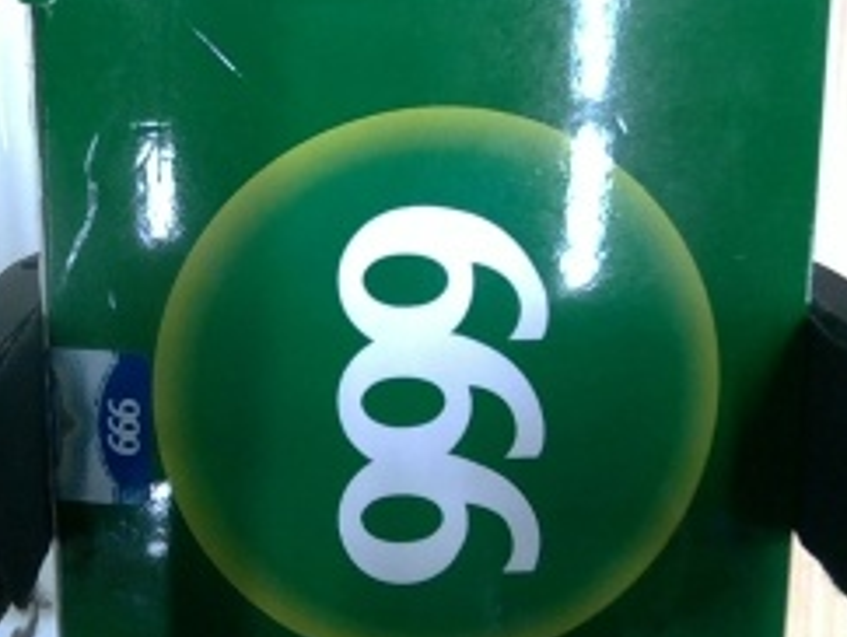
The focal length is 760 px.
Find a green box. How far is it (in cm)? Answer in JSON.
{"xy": [432, 155], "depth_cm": 7.3}
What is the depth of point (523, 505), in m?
0.078
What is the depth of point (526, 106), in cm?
7.2
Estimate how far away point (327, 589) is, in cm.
7.9
